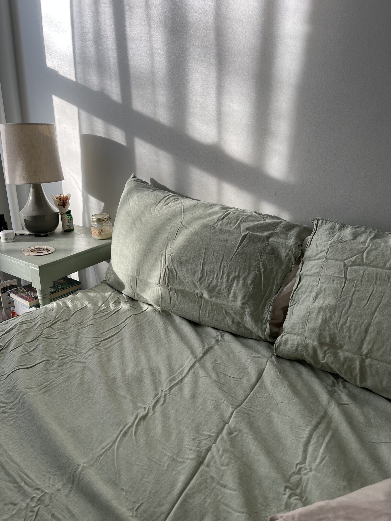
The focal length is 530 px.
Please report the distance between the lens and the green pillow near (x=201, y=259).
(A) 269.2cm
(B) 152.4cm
B
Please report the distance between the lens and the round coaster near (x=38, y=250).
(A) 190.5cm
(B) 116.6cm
A
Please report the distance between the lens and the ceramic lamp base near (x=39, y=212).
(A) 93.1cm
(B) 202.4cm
B
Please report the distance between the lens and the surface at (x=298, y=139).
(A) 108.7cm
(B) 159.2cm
B
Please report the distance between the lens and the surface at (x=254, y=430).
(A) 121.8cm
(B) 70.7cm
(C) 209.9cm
A
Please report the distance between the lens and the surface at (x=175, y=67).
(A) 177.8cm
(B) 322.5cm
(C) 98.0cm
A
